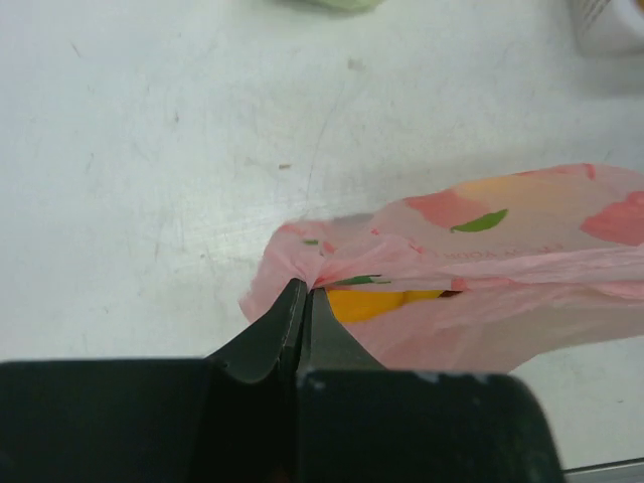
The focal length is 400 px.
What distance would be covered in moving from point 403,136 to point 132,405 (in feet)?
1.334

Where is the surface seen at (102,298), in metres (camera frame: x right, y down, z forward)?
(-0.223, 0.053, 0.402)

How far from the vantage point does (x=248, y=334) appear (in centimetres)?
9.3

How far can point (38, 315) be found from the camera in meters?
0.402

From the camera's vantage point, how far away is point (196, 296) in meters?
0.400

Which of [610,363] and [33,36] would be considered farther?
[33,36]

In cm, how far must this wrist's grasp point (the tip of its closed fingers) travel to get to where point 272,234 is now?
25.9

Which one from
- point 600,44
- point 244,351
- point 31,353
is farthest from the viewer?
point 31,353

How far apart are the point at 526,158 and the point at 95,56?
0.463 metres

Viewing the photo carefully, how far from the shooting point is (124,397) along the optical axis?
0.103 ft

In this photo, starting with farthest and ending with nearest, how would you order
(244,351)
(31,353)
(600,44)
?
(31,353)
(600,44)
(244,351)

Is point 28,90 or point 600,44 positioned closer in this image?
point 600,44

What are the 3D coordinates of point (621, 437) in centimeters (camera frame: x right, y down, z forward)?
(29.9, 18.9, 38.8)

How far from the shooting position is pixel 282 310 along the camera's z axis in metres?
0.111

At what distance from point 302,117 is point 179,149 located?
131mm

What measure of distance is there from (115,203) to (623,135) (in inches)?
20.75

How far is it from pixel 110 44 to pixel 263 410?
0.484 metres

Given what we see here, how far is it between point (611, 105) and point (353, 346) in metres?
0.461

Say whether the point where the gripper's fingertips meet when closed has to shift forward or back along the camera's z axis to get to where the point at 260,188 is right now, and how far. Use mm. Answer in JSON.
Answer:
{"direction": "forward", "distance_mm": 255}

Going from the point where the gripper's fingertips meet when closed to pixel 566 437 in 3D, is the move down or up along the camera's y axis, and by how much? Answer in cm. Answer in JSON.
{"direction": "down", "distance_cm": 17.3}

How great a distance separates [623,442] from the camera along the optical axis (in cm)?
38.8

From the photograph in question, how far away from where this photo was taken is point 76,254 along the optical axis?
0.405 m

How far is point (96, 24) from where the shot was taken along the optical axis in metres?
0.416

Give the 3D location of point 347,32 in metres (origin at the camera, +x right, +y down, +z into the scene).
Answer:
(0.029, -0.223, 0.410)

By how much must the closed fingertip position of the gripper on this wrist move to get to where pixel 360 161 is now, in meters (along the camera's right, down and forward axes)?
(0.047, -0.103, 0.255)

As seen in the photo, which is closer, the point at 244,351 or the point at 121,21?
the point at 244,351

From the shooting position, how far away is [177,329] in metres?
0.399
